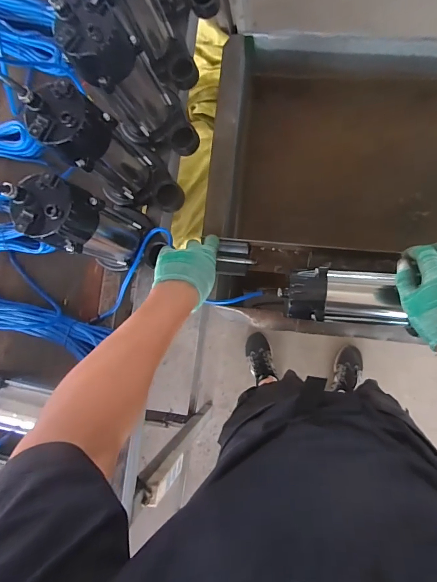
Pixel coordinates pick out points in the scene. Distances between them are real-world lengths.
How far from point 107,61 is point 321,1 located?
1.608 m

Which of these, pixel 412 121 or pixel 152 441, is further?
pixel 152 441

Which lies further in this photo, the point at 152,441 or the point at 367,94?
the point at 152,441

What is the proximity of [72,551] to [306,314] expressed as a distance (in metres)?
0.406

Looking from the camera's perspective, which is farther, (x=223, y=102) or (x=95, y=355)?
(x=223, y=102)

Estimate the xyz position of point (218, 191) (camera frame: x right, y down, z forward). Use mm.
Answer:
(4, -194, 665)

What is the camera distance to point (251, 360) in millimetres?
1343

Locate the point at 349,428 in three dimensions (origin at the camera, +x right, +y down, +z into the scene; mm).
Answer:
(145, 150, 356)

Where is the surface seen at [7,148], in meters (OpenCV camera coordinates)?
(-0.403, -0.279, 0.713)

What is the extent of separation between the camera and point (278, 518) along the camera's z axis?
0.242 m

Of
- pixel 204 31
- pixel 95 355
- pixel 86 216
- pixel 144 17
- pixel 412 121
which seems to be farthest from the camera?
pixel 204 31

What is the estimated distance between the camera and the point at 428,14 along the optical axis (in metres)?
1.318

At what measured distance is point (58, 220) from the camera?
46.1cm

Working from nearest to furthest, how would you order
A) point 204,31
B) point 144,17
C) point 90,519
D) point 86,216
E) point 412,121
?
point 90,519, point 86,216, point 144,17, point 412,121, point 204,31

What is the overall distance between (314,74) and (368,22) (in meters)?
1.167

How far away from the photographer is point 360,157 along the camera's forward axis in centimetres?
77.0

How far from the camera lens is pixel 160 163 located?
25.90 inches

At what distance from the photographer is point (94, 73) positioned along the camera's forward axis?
0.515 meters

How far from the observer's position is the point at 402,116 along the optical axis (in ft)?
2.306

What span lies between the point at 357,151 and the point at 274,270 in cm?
39.1

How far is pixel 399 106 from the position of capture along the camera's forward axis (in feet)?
2.286

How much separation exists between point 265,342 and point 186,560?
1.155m

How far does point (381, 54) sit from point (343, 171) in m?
0.237
